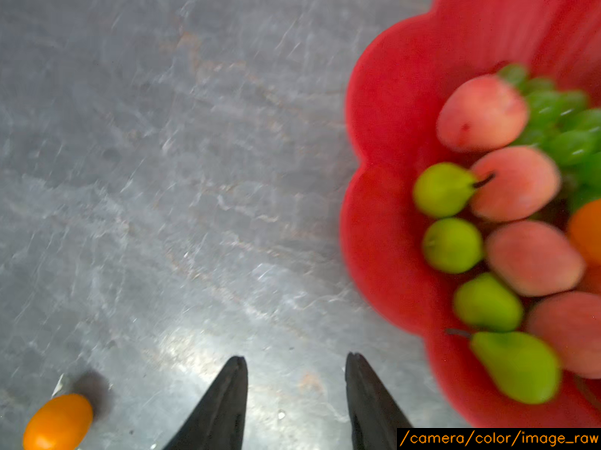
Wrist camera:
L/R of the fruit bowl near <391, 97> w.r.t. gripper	Right
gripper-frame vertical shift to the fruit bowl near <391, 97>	3.3 inches up
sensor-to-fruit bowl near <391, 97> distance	6.0 inches
